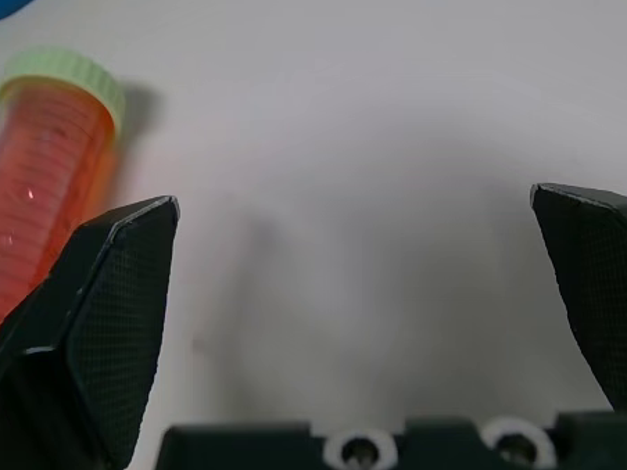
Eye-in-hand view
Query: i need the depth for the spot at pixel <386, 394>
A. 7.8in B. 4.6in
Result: B.
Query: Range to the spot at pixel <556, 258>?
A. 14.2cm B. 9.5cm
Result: B.
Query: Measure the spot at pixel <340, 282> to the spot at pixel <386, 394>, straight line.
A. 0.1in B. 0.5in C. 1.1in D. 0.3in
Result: C.
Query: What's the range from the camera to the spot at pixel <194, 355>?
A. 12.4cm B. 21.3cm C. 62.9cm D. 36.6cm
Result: A.
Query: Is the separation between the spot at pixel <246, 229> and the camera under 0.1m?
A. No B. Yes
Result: A.
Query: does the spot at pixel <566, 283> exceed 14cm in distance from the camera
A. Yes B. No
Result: B.
